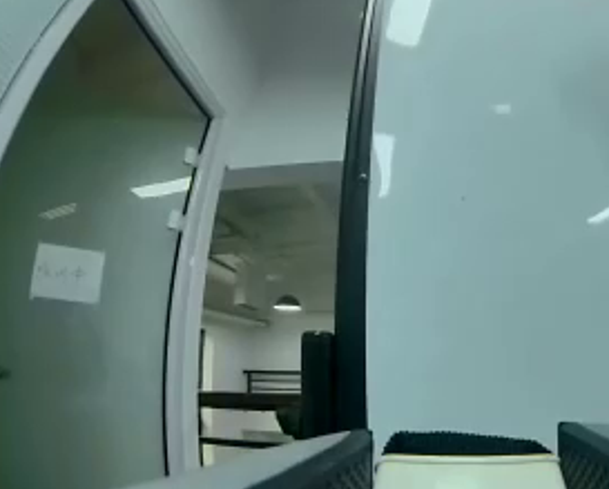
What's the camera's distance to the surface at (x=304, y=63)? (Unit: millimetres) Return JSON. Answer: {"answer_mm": 2017}
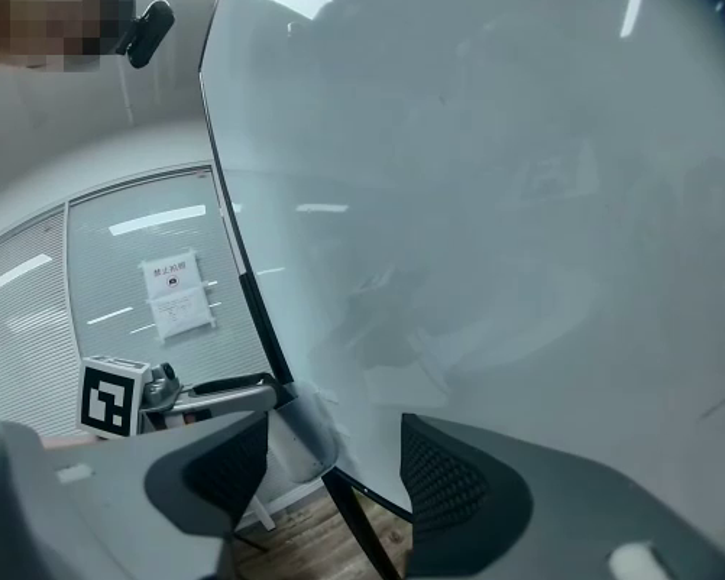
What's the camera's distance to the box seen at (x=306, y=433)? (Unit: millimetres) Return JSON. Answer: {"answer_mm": 191}
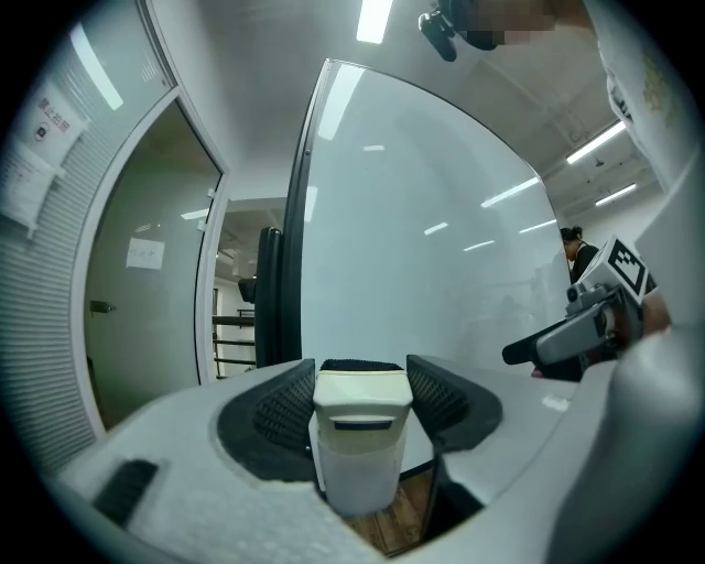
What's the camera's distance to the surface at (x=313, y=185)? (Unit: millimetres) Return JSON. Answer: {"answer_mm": 169}
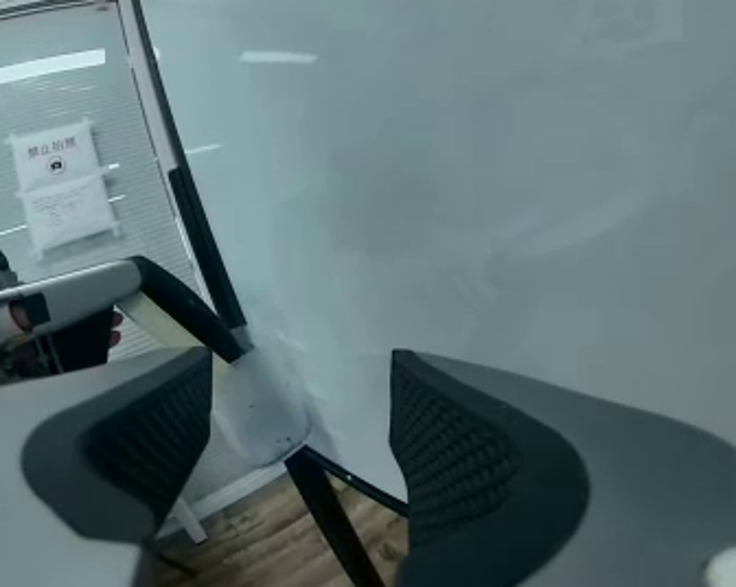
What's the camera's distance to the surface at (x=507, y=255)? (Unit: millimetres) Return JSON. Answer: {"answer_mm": 113}
